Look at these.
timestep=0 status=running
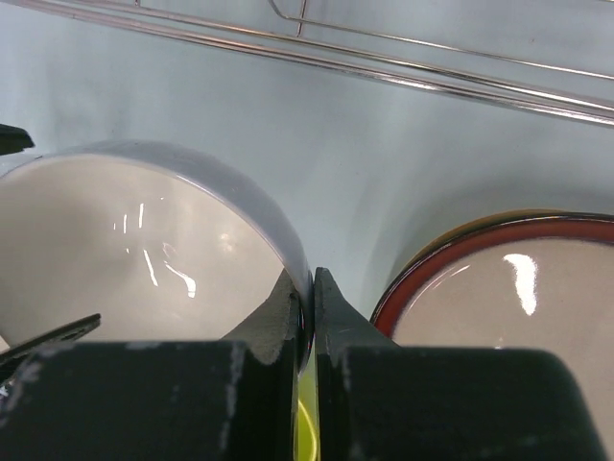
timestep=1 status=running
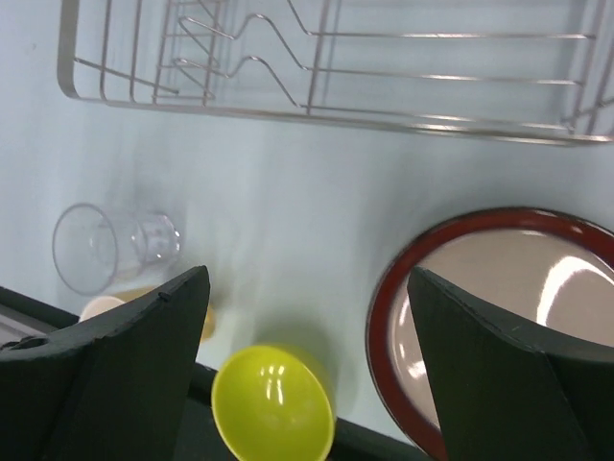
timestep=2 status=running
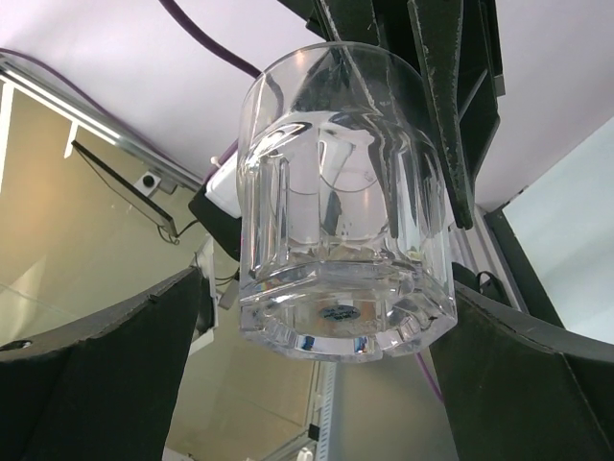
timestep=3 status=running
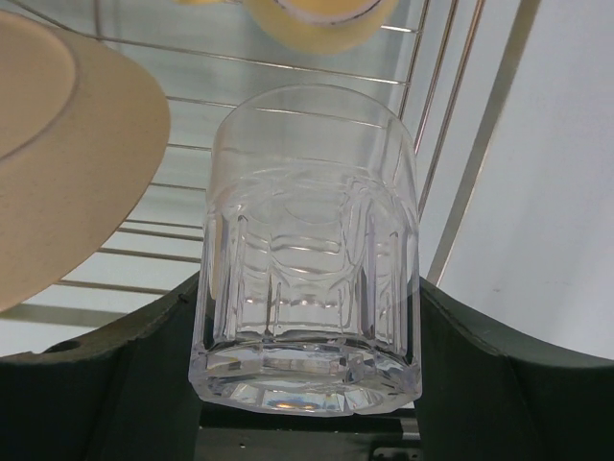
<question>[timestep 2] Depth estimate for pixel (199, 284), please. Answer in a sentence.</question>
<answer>The z-distance from the camera to pixel (199, 284) is 6.0 inches.</answer>
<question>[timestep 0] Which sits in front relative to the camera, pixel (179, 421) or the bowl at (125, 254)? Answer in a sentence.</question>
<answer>Between pixel (179, 421) and the bowl at (125, 254), the one that comes first in depth is pixel (179, 421).</answer>
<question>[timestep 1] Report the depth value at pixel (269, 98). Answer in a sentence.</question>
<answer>The camera is separated from pixel (269, 98) by 14.0 inches.</answer>
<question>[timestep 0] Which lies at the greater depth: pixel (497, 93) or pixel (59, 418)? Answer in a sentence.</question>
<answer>When pixel (497, 93) and pixel (59, 418) are compared by camera distance, the farther is pixel (497, 93).</answer>
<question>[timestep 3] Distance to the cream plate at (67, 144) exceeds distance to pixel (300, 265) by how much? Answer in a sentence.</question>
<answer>Subtracting the depth of pixel (300, 265) from that of the cream plate at (67, 144) gives 2.1 inches.</answer>
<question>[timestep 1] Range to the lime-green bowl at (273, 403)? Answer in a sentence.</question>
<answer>The lime-green bowl at (273, 403) sits 13.4 inches from the camera.</answer>
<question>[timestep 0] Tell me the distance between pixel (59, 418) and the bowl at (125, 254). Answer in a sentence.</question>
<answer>As the crow flies, pixel (59, 418) to the bowl at (125, 254) is 5.8 inches.</answer>
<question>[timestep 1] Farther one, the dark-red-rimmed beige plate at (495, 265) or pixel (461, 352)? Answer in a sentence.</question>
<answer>Of the dark-red-rimmed beige plate at (495, 265) and pixel (461, 352), the more remote from the camera is the dark-red-rimmed beige plate at (495, 265).</answer>
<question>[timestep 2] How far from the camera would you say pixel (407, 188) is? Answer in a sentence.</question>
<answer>Along the camera's viewing axis, pixel (407, 188) is 4.4 inches out.</answer>
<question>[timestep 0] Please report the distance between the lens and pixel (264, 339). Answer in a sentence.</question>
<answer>The range from the camera to pixel (264, 339) is 3.1 inches.</answer>
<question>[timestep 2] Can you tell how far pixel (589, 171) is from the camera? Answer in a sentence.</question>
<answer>Relative to the camera, pixel (589, 171) sits at a depth of 21.2 inches.</answer>
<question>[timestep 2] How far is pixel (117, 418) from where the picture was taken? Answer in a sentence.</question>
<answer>Measured from the camera, pixel (117, 418) is 3.4 inches away.</answer>
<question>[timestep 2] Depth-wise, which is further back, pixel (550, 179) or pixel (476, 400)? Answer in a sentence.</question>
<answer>Checking pixel (550, 179) against pixel (476, 400), the farther from the camera turns out to be pixel (550, 179).</answer>
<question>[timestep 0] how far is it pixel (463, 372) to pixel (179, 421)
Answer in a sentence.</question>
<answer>Taking depth into account, pixel (463, 372) and pixel (179, 421) are 1.0 inches apart.</answer>
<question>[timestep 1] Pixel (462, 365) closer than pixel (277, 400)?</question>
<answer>Yes</answer>
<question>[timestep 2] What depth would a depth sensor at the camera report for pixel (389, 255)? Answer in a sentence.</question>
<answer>The estimated depth of pixel (389, 255) from the camera is 3.8 inches.</answer>
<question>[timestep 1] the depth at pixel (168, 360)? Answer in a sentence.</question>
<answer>The depth of pixel (168, 360) is 4.2 inches.</answer>
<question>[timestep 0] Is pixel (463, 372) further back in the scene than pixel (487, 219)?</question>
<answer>No</answer>
